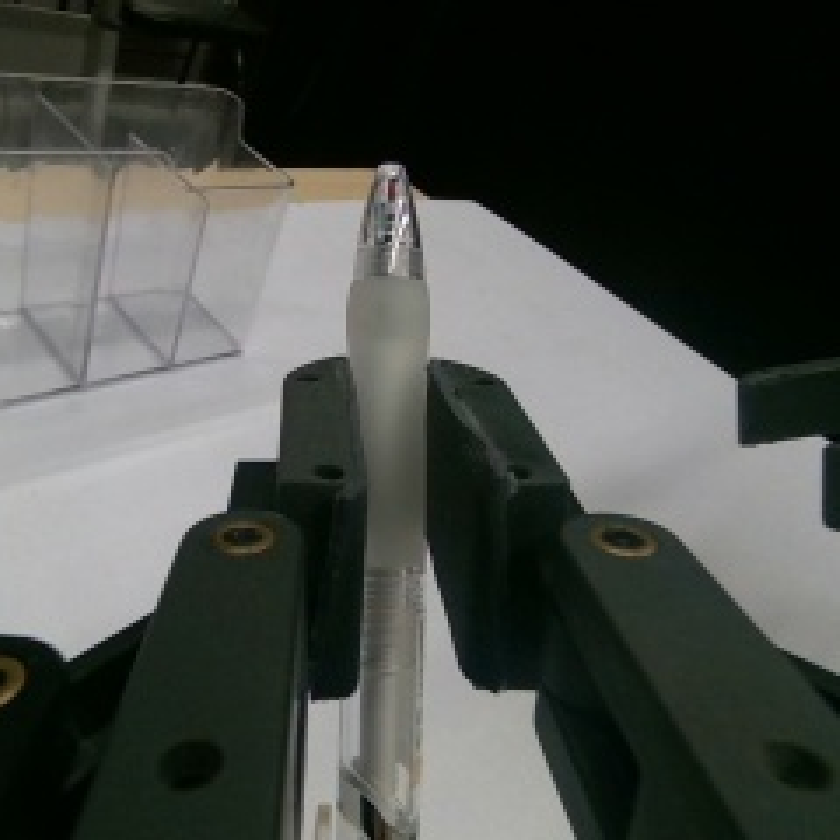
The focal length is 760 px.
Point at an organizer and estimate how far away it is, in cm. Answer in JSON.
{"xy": [103, 197], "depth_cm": 25.5}
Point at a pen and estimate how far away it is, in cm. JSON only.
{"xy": [383, 306], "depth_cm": 10.5}
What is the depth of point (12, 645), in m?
0.063
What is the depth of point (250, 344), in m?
0.368
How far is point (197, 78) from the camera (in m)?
2.256
